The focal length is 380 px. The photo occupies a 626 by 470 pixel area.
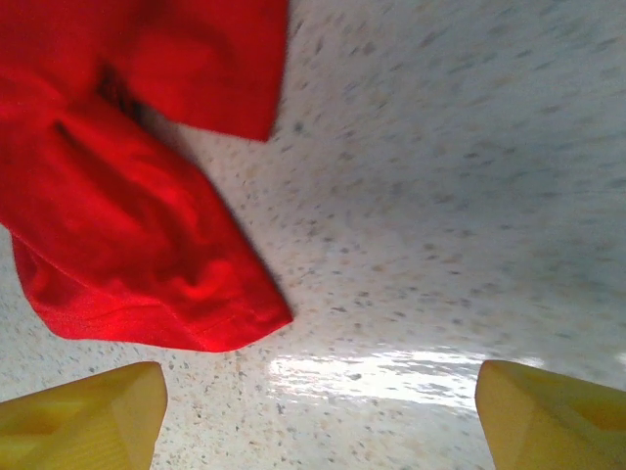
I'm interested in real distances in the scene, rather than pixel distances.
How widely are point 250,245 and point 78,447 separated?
99 mm

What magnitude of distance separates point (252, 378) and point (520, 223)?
0.122 m

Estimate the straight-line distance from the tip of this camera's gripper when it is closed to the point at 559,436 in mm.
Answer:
50

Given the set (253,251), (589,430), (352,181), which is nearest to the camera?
(589,430)

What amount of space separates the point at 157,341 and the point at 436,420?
127mm

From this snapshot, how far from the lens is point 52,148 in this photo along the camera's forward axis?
151mm

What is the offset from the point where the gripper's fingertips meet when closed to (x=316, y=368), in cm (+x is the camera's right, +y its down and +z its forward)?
(-0.1, 1.7, 5.9)

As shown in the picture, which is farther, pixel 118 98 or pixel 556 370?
pixel 118 98

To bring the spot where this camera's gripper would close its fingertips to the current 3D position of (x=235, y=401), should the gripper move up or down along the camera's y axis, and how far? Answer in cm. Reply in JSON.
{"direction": "down", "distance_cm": 3.9}

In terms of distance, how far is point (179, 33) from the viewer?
0.140m

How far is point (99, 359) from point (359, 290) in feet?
0.522

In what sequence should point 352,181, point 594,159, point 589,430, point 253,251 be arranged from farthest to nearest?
1. point 253,251
2. point 352,181
3. point 594,159
4. point 589,430

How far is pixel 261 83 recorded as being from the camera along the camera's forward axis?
5.46 inches

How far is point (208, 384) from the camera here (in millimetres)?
178

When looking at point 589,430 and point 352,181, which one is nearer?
point 589,430

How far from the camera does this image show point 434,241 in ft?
0.411

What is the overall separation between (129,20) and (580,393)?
17.6cm

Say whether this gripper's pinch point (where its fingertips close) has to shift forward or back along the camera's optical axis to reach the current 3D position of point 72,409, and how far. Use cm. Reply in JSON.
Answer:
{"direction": "back", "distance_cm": 2.3}

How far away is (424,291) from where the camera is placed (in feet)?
0.425

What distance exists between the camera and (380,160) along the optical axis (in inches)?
5.06

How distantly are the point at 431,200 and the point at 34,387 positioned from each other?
0.879 feet

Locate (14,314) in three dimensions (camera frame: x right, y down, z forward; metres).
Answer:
(-0.188, 0.047, 0.237)

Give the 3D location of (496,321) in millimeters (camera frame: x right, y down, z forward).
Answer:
(58, 26, 121)

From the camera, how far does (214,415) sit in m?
0.179

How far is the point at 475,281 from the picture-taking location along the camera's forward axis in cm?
12.2

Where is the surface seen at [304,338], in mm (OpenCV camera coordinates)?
(-4, 39, 152)

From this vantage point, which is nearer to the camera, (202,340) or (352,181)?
(352,181)
